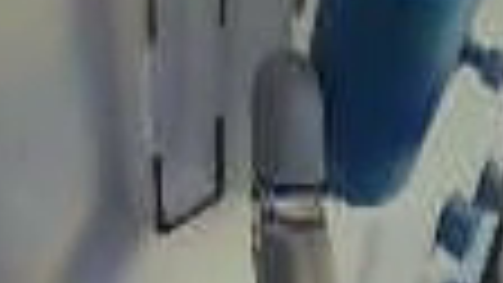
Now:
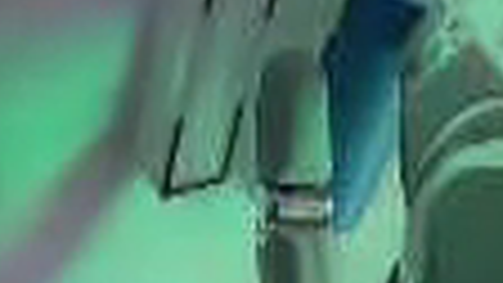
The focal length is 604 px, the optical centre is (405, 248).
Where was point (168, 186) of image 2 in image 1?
[163, 219]
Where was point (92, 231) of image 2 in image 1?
[104, 279]
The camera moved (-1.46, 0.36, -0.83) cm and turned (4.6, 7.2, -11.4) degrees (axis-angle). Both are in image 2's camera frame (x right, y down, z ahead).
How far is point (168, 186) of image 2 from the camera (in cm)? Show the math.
Match in image 1: (163, 219)
Lens distortion: too large to triangulate
Depth ≈ 12.8 cm
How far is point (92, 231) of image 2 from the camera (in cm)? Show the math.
Match in image 1: (104, 279)
Lens distortion: too large to triangulate
Depth ≈ 13.1 cm
